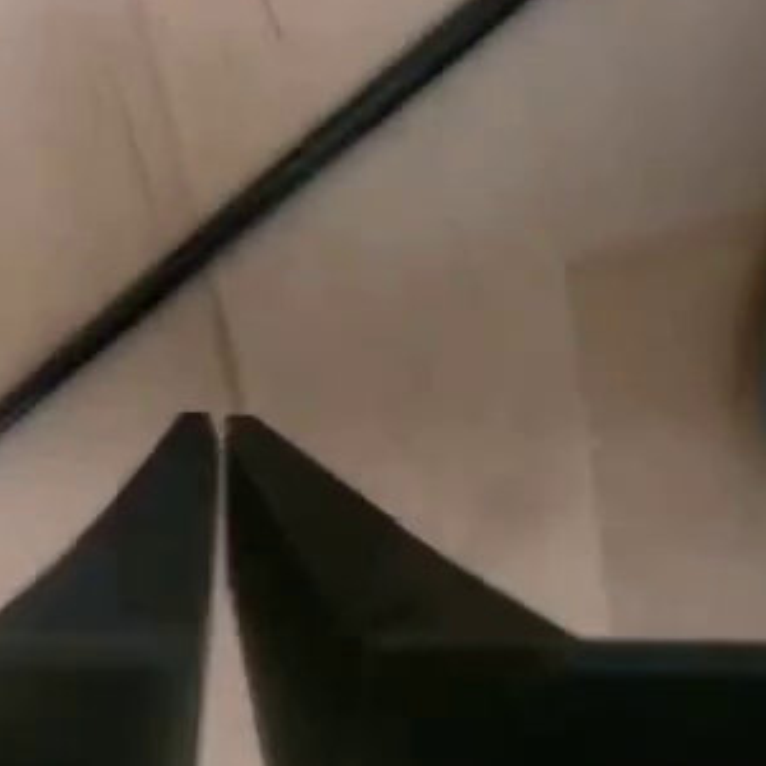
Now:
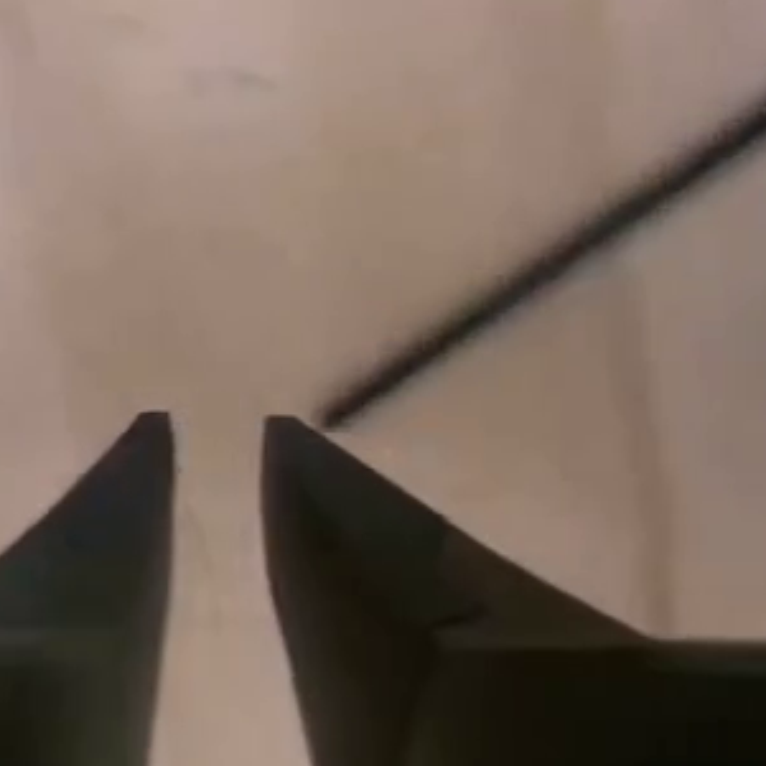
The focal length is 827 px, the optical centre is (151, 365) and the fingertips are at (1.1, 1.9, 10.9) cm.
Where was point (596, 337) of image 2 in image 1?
[198, 371]
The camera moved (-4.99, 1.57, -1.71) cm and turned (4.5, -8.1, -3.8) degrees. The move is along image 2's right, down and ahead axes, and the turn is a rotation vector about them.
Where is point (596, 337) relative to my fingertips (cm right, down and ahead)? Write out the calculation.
Match in image 1: (198, 371)
Lens distortion: small
With the camera's turn undone = (198, 371) rotated by (-4.5, 8.1, 3.8) degrees = (315, 444)
Disparity in x = 315 − 596 = -281 px
Pixels from centre = 315 − 151 = 164 px
Depth = (focal length × move right − pixels from centre × move ahead) / disparity = (827 × (-4.99) − 164 × (-1.71)) / (-281) = (-4126.73 − (-280.44)) / (-281) = -3846.29 / (-281) = 13.7 cm
Right of the camera = (x − centre x) × depth / focal length = (596 − 151) × 13.7 / 827 = 7.4 cm
Down from the camera = (y − centre y) × depth / focal length = (337 − 365) × 13.7 / 827 = -0.5 cm
Offset = (right, down, depth) − fingertips = (7.4, -0.5, 13.7) − (1.1, 1.9, 10.9) = (6.3, -2.4, 2.8) cm
Is that point where the fingertips would close? no
